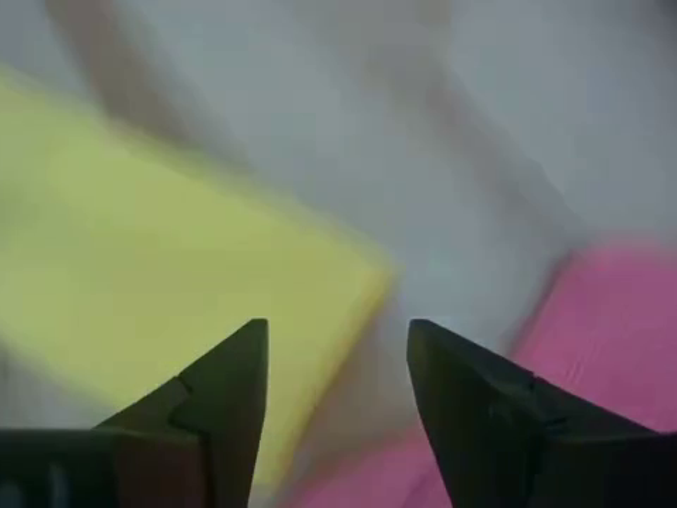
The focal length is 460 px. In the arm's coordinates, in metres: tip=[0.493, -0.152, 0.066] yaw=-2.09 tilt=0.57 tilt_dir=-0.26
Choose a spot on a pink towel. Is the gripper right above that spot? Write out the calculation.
Pink towel: at (633, 339)
Spot straight below the gripper: (352, 339)
Offset right in the image ≈ 0.097 m
Offset up in the image ≈ -0.001 m
Image right, in the arm's axes = (cos(yaw), sin(yaw)) = (cos(-2.09), sin(-2.09)) = (-0.496, -0.868)
Image up, in the arm's axes = (-sin(yaw), cos(yaw)) = (0.868, -0.496)
Move = offset right × image right + offset up × image up = 0.097 × (-0.496, -0.868) + (-0.001) × (0.868, -0.496) = (-0.049, -0.084) m
Goal = tip + move = (0.493, -0.152) + (-0.049, -0.084) = (0.444, -0.236) m
Distance to move = √((-0.049)² + (-0.084)²) = 0.097 m
Lined up (within 0.02 m)? 0.097 ≥ 0.02, so no
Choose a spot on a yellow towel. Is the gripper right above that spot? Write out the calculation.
Yellow towel: at (98, 251)
Spot straight below the gripper: (352, 339)
Offset right in the image ≈ -0.114 m
Offset up in the image ≈ 0.040 m
Image right, in the arm's axes = (cos(yaw), sin(yaw)) = (cos(-2.09), sin(-2.09)) = (-0.496, -0.868)
Image up, in the arm's axes = (-sin(yaw), cos(yaw)) = (0.868, -0.496)
Move = offset right × image right + offset up × image up = -0.114 × (-0.496, -0.868) + 0.040 × (0.868, -0.496) = (0.091, 0.079) m
Goal = tip + move = (0.493, -0.152) + (0.091, 0.079) = (0.584, -0.073) m
Distance to move = √(0.091² + 0.079²) = 0.121 m
Lined up (within 0.02 m)? 0.121 ≥ 0.02, so no
